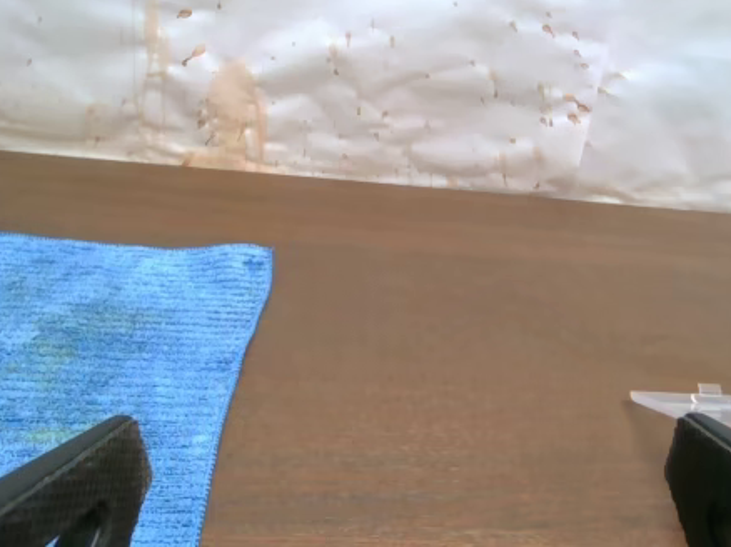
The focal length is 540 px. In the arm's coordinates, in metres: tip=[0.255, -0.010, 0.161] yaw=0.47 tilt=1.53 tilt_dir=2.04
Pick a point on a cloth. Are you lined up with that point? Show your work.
Cloth: pixel (44, 336)
Going straight down, the gripper lands: below the picture
Offset right in the picture ~ -0.216 m
Offset up in the picture ~ 0.189 m
Picture right, in the arm's axes = (cos(yaw), sin(yaw)) = (cos(0.47), sin(0.47)) = (0.892, 0.453)
Picture up, in the arm's axes = (-sin(yaw), cos(yaw)) = (-0.453, 0.892)
Move = offset right * picture right + offset up * picture up = -0.216 * (0.892, 0.453) + 0.189 * (-0.453, 0.892) = (-0.278, 0.071) m
Goal = tip + move = (0.255, -0.010) + (-0.278, 0.071) = (-0.023, 0.061) m
Distance to move = sqrt((-0.278)**2 + 0.071**2) = 0.287 m
Lined up (within 0.02 m)? 0.287 >= 0.02, so no
